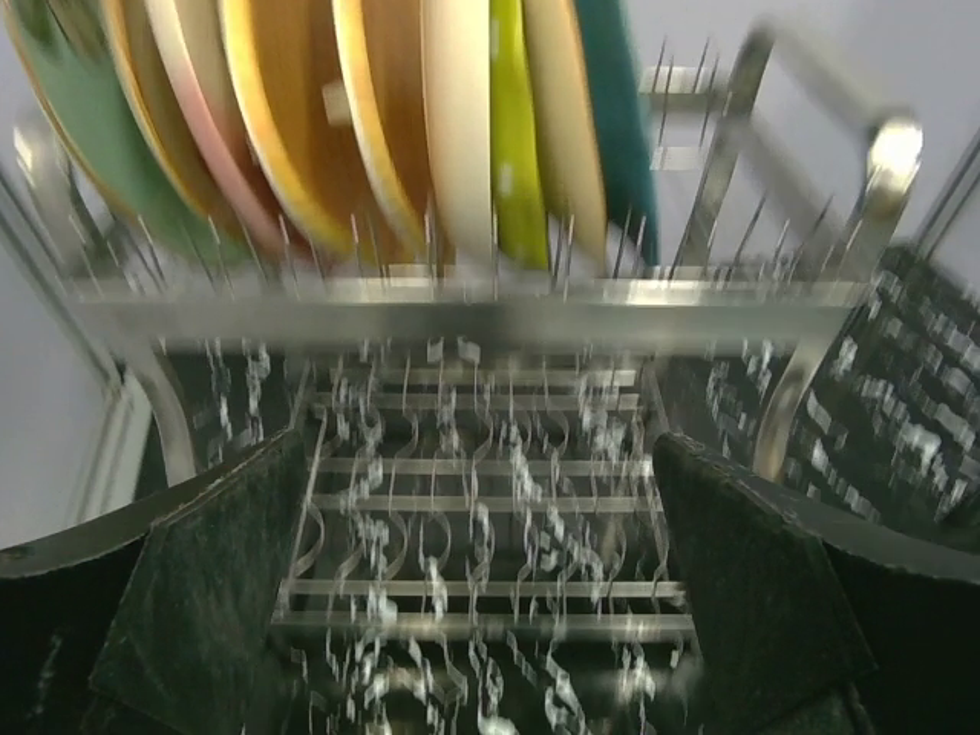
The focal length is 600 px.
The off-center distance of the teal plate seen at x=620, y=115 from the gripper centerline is 5 cm right.
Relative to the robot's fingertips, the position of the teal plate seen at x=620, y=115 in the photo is higher.
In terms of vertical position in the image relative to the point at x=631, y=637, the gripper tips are further up.
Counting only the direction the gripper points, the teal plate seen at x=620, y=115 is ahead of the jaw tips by 15 cm.
